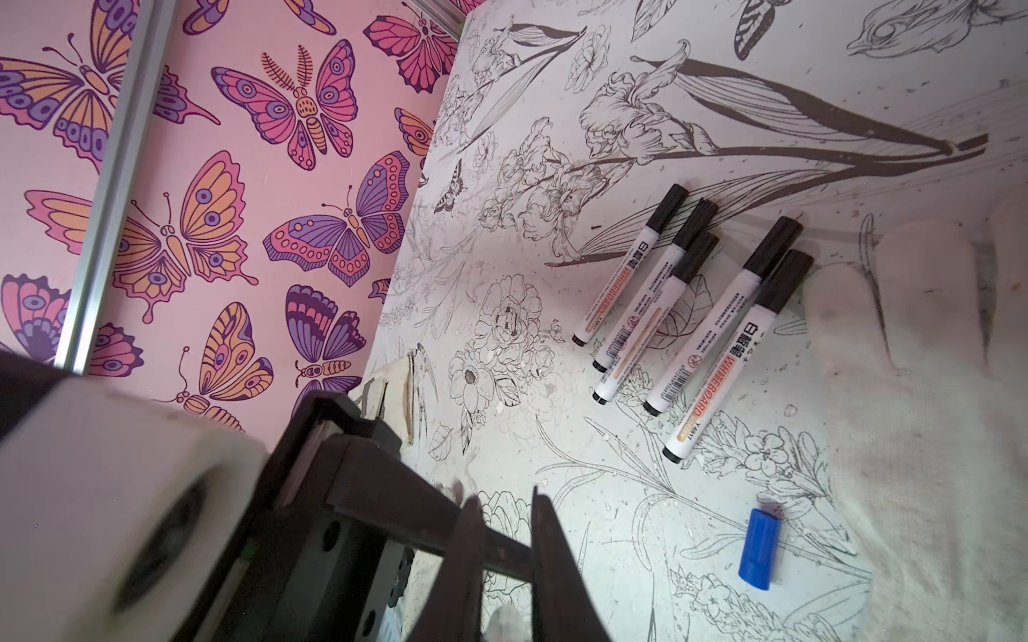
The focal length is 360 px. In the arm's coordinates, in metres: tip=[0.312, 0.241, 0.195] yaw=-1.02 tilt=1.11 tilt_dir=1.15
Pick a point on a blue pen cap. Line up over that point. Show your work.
Blue pen cap: pixel (762, 533)
Going straight down, the gripper lands at: (746, 492)
Gap right in the image ≈ 0.007 m
Gap up in the image ≈ -0.018 m
Image right, in the arm's axes = (cos(yaw), sin(yaw)) = (cos(-1.02), sin(-1.02)) = (0.523, -0.852)
Image up, in the arm's axes = (-sin(yaw), cos(yaw)) = (0.852, 0.523)
Move = gap right × image right + gap up × image up = 0.007 × (0.523, -0.852) + (-0.018) × (0.852, 0.523) = (-0.012, -0.015) m
Target = tip + move = (0.312, 0.241) + (-0.012, -0.015) = (0.300, 0.226) m
Length of the move = √((-0.012)² + (-0.015)²) = 0.019 m
Already lined up (within 0.02 m)? 0.019 < 0.02, so yes
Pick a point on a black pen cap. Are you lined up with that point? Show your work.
Black pen cap: pixel (676, 195)
Going straight down, the gripper lands at: (746, 492)
Gap right in the image ≈ 0.000 m
Gap up in the image ≈ 0.185 m
Image right, in the arm's axes = (cos(yaw), sin(yaw)) = (cos(-1.02), sin(-1.02)) = (0.523, -0.852)
Image up, in the arm's axes = (-sin(yaw), cos(yaw)) = (0.852, 0.523)
Move = gap right × image right + gap up × image up = 0.000 × (0.523, -0.852) + 0.185 × (0.852, 0.523) = (0.158, 0.097) m
Target = tip + move = (0.312, 0.241) + (0.158, 0.097) = (0.470, 0.338) m
Length of the move = √(0.158² + 0.097²) = 0.185 m
Lined up (within 0.02 m)? 0.185 ≥ 0.02, so no
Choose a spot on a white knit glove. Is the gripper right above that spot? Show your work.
White knit glove: pixel (926, 402)
Going straight down, the gripper lands at: (746, 492)
Gap right in the image ≈ 0.082 m
Gap up in the image ≈ 0.038 m
Image right, in the arm's axes = (cos(yaw), sin(yaw)) = (cos(-1.02), sin(-1.02)) = (0.523, -0.852)
Image up, in the arm's axes = (-sin(yaw), cos(yaw)) = (0.852, 0.523)
Move = gap right × image right + gap up × image up = 0.082 × (0.523, -0.852) + 0.038 × (0.852, 0.523) = (0.075, -0.050) m
Target = tip + move = (0.312, 0.241) + (0.075, -0.050) = (0.387, 0.191) m
Length of the move = √(0.075² + (-0.050)²) = 0.090 m
Lined up (within 0.02 m)? 0.090 ≥ 0.02, so no
